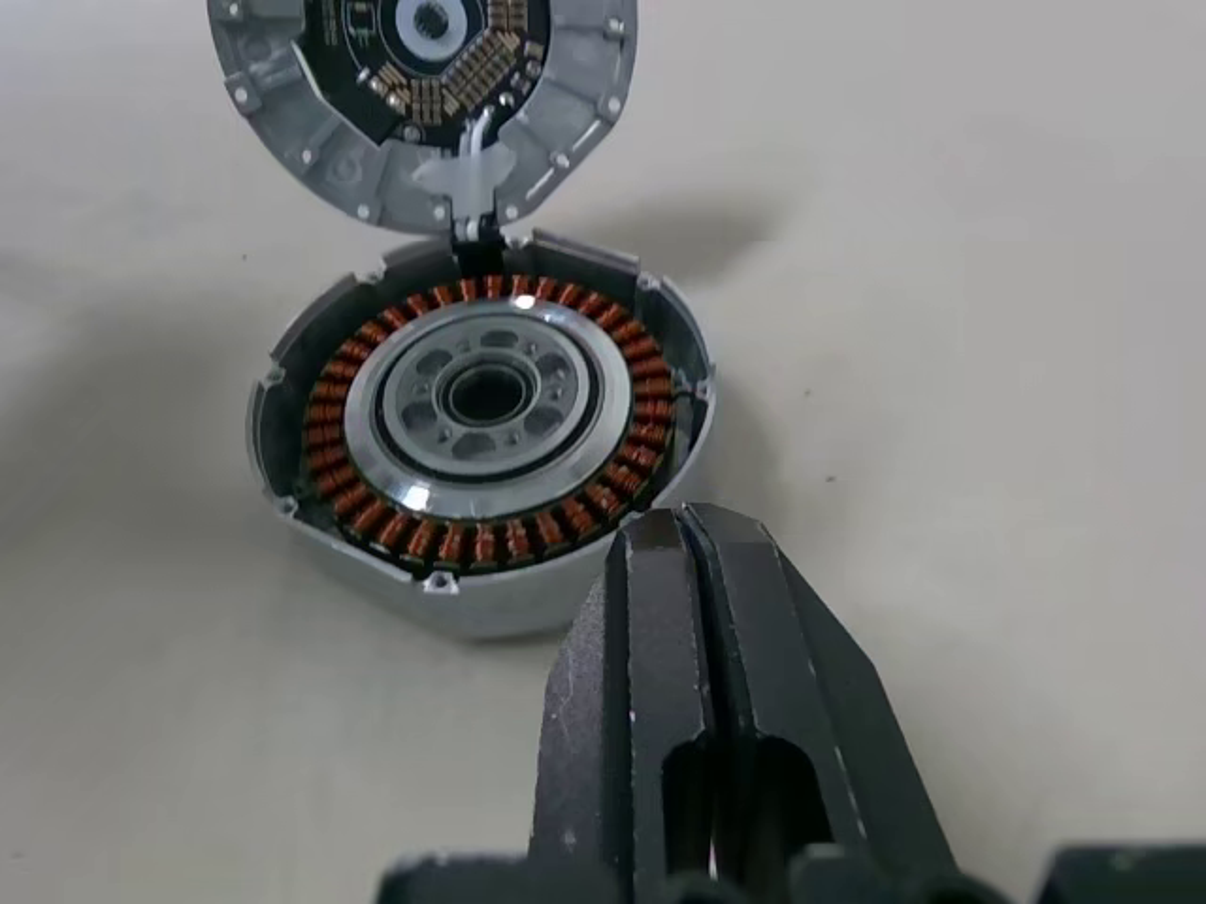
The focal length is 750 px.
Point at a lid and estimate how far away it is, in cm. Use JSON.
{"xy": [424, 113], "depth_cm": 17.3}
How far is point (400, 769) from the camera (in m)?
0.14
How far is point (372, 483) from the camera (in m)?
0.14
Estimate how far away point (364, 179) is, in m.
0.17
